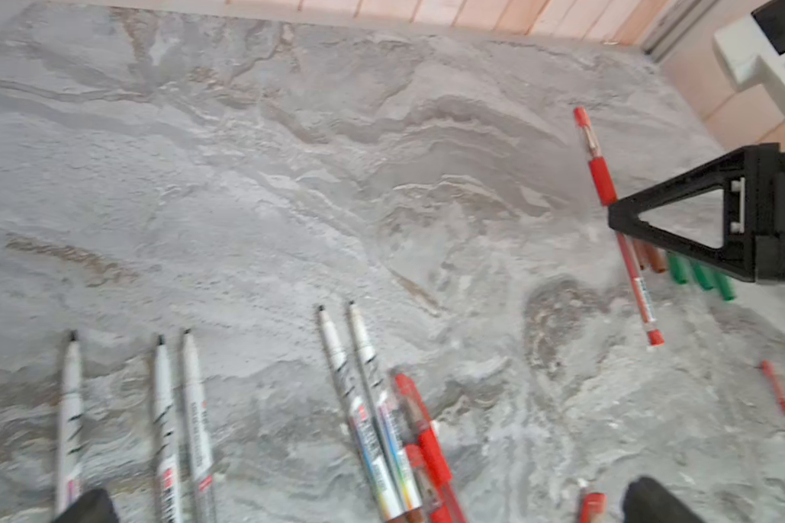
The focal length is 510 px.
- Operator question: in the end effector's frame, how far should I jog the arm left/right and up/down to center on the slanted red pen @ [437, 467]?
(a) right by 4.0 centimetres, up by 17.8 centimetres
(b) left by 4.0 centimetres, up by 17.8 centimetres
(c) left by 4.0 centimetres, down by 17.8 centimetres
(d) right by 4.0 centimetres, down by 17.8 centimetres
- d
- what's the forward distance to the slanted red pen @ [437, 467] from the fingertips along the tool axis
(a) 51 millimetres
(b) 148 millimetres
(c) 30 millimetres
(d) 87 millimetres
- b
